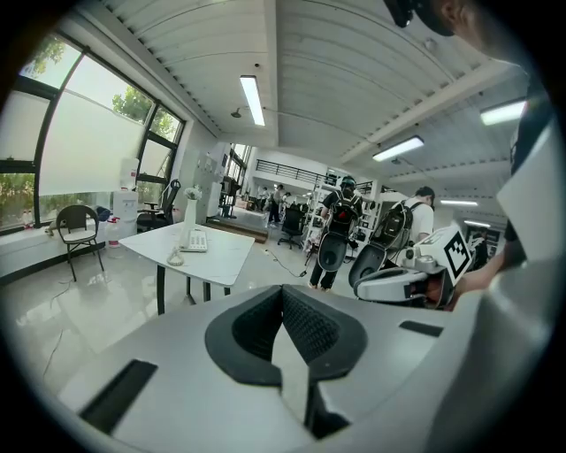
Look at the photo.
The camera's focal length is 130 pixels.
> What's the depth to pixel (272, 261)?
2.48 m
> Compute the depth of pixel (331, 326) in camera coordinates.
0.06 m
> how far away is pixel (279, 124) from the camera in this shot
2.65 m
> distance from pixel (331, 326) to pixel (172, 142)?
3.83 m
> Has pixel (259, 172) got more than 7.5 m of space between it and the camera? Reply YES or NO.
NO
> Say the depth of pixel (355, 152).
2.82 m
